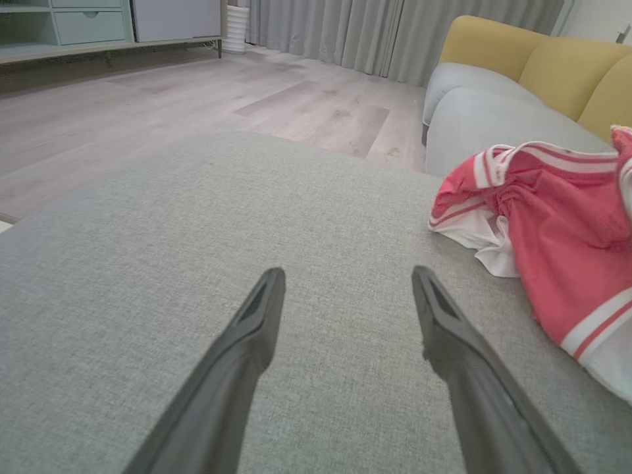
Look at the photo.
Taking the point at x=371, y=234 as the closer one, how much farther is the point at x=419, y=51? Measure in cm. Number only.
290.9

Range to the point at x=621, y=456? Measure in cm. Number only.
15.0

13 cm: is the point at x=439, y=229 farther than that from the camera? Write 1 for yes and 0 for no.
1

